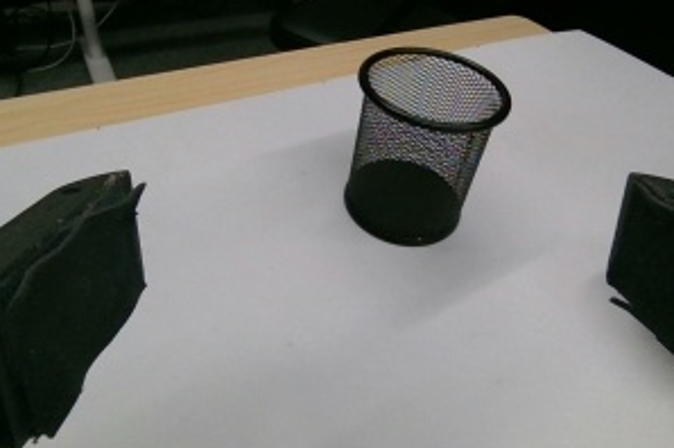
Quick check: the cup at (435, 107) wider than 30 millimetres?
yes
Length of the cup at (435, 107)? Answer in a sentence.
In real life, the cup at (435, 107) is about 127 millimetres long.
